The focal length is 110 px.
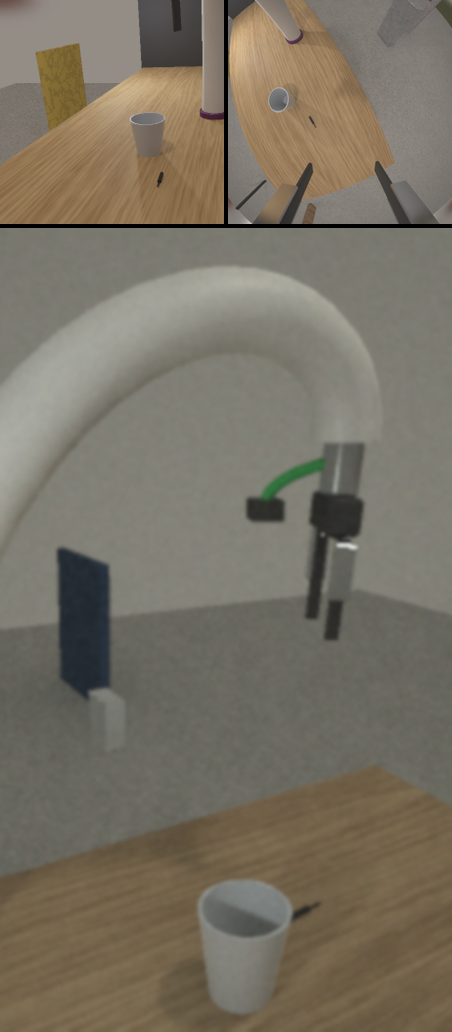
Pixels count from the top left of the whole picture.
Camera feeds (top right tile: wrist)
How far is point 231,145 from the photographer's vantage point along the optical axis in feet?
4.273

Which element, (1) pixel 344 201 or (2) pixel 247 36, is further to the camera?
(1) pixel 344 201

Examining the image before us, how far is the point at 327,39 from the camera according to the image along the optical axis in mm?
419

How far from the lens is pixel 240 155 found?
130.8 centimetres

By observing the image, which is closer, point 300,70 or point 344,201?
point 300,70

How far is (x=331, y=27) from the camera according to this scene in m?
1.286

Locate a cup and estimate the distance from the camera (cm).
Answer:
(280, 100), 40.3 cm

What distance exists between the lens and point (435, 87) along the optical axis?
1.323m

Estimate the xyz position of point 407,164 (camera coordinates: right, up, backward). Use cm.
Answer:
(106.8, -82.2, -134.1)

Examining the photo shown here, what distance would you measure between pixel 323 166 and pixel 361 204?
166.8 centimetres

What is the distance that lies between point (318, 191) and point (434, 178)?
251.7 cm

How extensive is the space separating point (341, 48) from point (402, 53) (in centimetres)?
93.2

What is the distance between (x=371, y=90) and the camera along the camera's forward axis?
1312 millimetres

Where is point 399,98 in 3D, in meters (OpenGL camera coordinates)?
(0.807, 0.188, -1.318)

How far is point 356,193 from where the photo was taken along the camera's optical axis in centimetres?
134.1

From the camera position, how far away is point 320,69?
42.2cm

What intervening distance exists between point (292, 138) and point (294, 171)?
166 mm

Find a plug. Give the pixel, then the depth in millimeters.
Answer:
(312,121), 418 millimeters

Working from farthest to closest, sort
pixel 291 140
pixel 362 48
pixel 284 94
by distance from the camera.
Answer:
1. pixel 362 48
2. pixel 291 140
3. pixel 284 94
